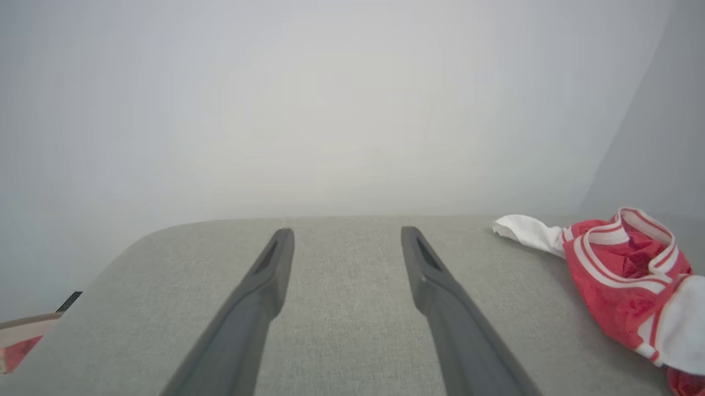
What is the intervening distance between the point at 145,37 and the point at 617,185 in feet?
3.64

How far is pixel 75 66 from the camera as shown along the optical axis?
458mm

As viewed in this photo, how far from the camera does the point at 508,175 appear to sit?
645 millimetres

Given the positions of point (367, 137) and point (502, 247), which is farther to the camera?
point (367, 137)

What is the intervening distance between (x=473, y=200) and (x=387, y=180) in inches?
8.98

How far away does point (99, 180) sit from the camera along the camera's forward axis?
560mm

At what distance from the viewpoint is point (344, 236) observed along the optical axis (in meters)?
0.40

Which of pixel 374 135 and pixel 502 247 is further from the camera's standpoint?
pixel 374 135

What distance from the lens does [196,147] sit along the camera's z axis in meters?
0.55

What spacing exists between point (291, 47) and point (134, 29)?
10.34 inches

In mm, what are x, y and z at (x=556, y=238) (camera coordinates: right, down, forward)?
(260, 63, 338)

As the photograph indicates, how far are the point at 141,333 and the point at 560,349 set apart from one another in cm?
39.5

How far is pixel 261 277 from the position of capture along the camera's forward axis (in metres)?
0.08

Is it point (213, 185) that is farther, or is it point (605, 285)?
point (213, 185)

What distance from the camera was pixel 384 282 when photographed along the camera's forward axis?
1.009ft

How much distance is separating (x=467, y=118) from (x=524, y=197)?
27.6 cm

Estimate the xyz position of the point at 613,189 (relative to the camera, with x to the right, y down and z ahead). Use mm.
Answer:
(696, 1, 696)

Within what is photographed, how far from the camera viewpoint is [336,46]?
0.49 meters

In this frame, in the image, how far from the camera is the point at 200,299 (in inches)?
11.56

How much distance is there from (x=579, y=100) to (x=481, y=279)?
0.53 meters

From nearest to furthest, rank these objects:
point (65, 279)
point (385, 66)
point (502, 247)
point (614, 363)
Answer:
1. point (614, 363)
2. point (502, 247)
3. point (385, 66)
4. point (65, 279)

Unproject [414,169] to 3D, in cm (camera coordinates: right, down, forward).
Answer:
(14.4, -4.4, 61.4)

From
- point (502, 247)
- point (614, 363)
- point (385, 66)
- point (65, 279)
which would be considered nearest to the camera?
point (614, 363)
